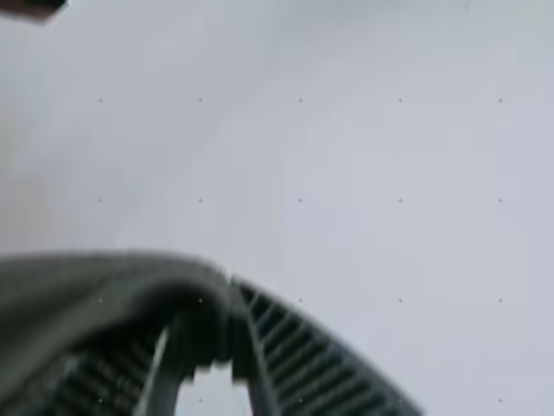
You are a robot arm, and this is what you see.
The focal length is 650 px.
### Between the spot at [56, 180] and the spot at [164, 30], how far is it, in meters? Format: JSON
{"result_m": 0.36}

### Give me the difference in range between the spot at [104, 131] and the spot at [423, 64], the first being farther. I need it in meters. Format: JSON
{"result_m": 0.29}

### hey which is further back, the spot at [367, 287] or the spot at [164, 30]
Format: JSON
{"result": "spot at [164, 30]"}

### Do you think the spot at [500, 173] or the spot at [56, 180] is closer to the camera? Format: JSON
{"result": "spot at [500, 173]"}

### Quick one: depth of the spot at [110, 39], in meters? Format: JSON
{"result_m": 1.25}

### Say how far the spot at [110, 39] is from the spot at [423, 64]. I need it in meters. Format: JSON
{"result_m": 0.61}

